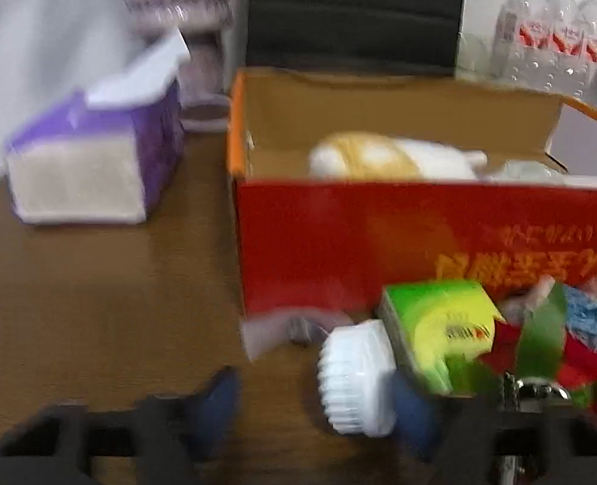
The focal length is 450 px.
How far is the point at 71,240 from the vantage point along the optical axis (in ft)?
0.866

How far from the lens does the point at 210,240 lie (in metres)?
0.267

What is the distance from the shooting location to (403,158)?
0.240m

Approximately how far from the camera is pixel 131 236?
0.268 m

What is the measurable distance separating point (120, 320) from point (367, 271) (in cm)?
12.1

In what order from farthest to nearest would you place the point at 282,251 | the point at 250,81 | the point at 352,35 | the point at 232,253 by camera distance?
the point at 352,35
the point at 250,81
the point at 232,253
the point at 282,251

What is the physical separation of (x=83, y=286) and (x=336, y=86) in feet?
0.866

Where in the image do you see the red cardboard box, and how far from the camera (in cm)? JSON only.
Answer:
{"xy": [469, 246], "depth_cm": 19.6}

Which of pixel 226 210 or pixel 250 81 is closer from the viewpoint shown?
pixel 226 210

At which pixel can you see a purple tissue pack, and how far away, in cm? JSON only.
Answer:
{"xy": [98, 161], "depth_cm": 25.4}

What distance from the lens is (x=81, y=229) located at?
0.275 metres

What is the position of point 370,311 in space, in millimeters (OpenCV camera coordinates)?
(34, 33, 209)

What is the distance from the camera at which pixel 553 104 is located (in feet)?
1.287

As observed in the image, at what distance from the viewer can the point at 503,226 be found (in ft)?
0.631

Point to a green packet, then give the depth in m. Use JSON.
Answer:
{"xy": [445, 330], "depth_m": 0.172}

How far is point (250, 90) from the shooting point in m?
0.366

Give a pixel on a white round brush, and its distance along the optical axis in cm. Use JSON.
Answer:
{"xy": [354, 377], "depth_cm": 14.0}

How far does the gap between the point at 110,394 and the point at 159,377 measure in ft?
0.075

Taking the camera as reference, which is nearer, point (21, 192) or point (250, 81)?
point (21, 192)

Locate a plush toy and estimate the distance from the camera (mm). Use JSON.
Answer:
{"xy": [379, 156], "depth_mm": 236}

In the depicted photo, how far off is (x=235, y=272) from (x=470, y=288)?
12.1cm

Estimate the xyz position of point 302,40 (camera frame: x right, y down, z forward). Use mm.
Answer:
(4, -236, 485)
